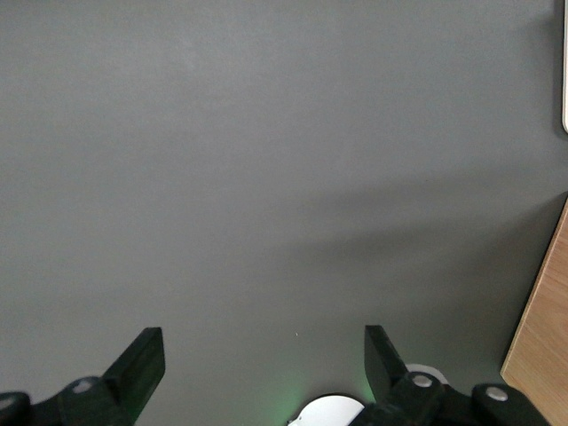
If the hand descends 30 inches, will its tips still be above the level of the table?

No

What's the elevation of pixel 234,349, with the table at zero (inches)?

0.0

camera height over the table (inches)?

20.7

